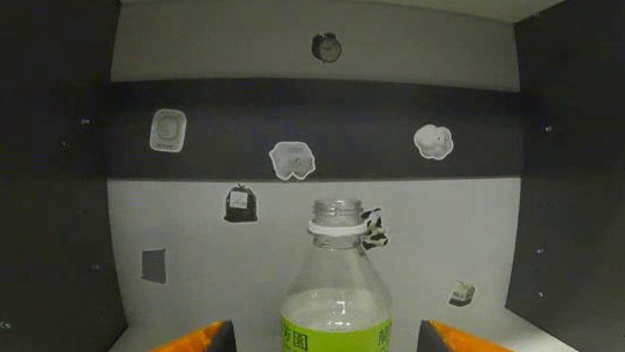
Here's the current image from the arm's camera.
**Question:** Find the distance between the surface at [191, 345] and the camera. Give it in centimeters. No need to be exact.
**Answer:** 13 centimeters.

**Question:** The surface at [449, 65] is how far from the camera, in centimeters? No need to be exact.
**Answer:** 39 centimeters.

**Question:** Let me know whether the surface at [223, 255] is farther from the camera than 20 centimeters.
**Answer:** Yep.

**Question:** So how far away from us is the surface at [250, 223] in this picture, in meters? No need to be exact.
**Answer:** 0.38 meters.

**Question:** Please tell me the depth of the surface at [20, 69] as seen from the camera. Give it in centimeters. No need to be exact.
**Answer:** 18 centimeters.

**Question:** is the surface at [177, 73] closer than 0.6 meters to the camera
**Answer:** Yep.

